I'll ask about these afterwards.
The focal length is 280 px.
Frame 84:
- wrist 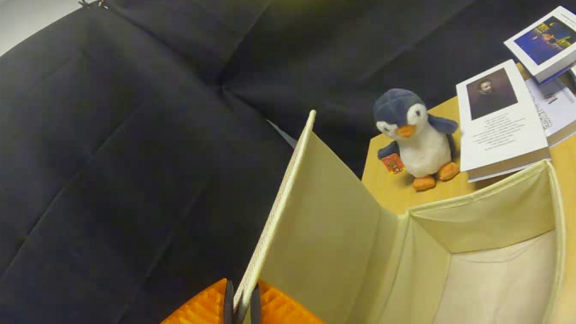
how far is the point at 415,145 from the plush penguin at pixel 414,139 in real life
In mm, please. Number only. 16
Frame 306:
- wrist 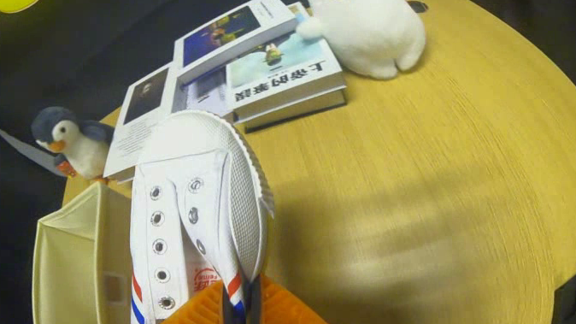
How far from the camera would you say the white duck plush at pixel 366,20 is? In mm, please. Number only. 320
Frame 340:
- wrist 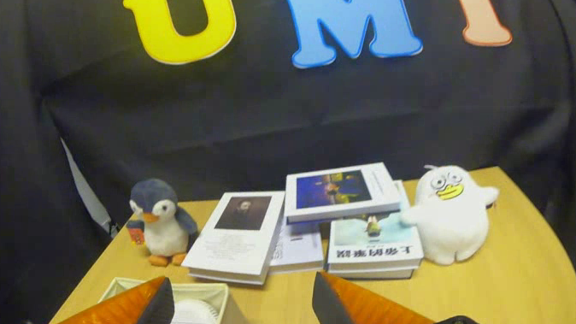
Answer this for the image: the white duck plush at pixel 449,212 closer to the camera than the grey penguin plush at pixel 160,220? Yes
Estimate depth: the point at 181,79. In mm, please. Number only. 754
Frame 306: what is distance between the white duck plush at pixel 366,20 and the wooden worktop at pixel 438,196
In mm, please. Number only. 267
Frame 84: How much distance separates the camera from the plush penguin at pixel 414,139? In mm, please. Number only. 501
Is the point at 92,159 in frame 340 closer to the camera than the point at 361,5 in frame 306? No
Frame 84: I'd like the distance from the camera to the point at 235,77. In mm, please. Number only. 1005
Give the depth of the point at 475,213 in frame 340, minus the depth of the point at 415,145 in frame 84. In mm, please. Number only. -79
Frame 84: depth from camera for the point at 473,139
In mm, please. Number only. 436
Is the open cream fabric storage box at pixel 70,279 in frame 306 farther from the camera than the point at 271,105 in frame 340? No
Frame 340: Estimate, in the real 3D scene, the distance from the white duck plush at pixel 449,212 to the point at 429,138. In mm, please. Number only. 396
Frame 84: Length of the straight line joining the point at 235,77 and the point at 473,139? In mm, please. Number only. 844
